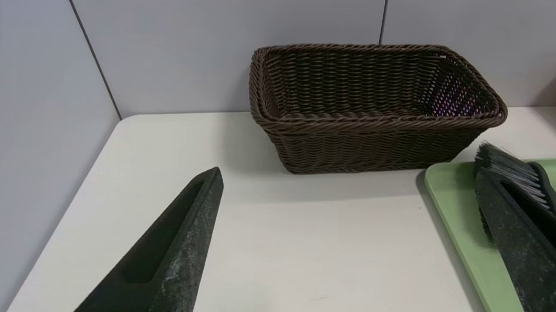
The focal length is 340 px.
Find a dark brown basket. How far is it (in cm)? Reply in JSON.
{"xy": [364, 108], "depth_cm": 54.0}
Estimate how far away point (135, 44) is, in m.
0.46
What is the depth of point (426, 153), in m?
0.42
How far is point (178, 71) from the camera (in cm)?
49.2
